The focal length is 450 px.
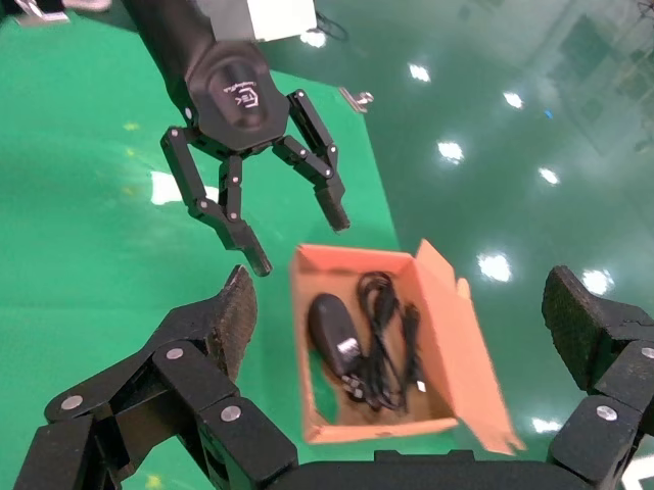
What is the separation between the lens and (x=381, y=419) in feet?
1.818

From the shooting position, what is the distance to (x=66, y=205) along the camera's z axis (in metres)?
0.585

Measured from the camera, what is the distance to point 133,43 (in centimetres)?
81.9

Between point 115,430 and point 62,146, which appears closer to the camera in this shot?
point 115,430

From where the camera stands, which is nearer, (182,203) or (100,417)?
(100,417)

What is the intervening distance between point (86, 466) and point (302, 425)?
0.469 meters

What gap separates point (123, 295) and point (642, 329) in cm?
53.9

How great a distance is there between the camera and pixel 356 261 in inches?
25.98

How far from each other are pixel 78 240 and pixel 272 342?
0.863 feet

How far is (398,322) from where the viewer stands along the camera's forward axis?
2.137ft

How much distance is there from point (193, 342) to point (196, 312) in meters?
0.013

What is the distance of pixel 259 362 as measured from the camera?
54.4 centimetres

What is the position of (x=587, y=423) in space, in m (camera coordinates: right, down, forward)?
(0.045, 0.031, 0.073)

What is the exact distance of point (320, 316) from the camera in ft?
1.887

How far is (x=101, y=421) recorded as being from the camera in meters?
0.090

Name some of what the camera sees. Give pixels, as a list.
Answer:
- box [456,336]

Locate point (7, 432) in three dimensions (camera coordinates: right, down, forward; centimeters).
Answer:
(-28.9, 17.1, 43.0)

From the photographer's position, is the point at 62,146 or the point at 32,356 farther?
the point at 62,146
